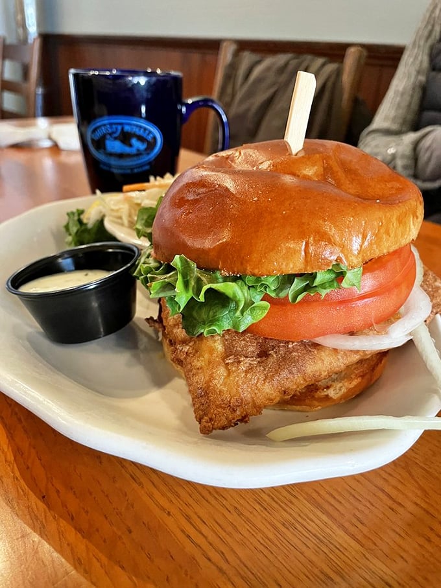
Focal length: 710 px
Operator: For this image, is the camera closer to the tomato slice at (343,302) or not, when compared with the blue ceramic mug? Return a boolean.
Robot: true
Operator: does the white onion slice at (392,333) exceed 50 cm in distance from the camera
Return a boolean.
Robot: false
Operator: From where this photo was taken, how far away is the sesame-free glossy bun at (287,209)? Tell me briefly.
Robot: Estimated at 28.5 cm.
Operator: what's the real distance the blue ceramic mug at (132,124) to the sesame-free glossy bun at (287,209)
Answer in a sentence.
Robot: My estimate is 20.3 cm.
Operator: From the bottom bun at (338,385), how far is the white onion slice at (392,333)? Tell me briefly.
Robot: Around 3.3 cm.
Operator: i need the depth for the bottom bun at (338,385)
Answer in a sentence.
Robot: It's roughly 31.8 cm from the lens.
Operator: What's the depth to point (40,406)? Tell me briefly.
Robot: 28.0 cm, roughly.
